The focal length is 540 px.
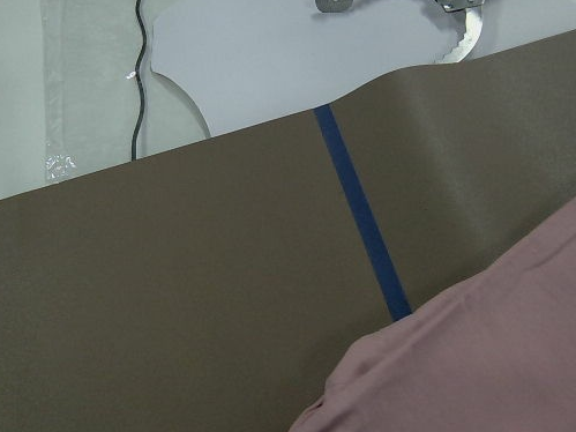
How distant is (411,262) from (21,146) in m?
0.382

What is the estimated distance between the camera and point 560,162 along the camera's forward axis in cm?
28.9

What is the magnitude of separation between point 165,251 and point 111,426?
9.2cm

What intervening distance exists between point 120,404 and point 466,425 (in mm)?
161

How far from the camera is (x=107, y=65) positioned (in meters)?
0.515

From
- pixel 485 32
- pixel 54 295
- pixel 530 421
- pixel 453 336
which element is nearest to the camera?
pixel 530 421

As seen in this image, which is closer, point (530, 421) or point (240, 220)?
point (530, 421)

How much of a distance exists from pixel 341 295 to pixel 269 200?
0.068m

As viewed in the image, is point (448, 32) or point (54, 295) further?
point (448, 32)

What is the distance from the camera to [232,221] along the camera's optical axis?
298 millimetres

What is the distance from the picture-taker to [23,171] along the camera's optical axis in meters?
0.471

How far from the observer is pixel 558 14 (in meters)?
0.471

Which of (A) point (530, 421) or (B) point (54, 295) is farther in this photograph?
(B) point (54, 295)

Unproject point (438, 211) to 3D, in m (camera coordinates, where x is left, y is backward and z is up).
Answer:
(-0.079, -0.284, 0.002)

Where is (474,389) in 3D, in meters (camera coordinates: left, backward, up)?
(-0.084, -0.243, -0.078)

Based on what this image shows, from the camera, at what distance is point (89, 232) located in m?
0.306

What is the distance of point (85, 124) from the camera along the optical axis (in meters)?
0.486

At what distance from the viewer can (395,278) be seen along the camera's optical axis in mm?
271

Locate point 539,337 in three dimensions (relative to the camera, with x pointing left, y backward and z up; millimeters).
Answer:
(-116, -250, -56)

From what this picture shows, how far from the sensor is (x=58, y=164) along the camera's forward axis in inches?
18.44

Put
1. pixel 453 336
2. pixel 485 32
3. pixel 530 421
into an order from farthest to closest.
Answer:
pixel 485 32 > pixel 453 336 > pixel 530 421

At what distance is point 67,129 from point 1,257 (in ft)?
0.689

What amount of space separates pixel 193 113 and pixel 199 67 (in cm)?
5.1
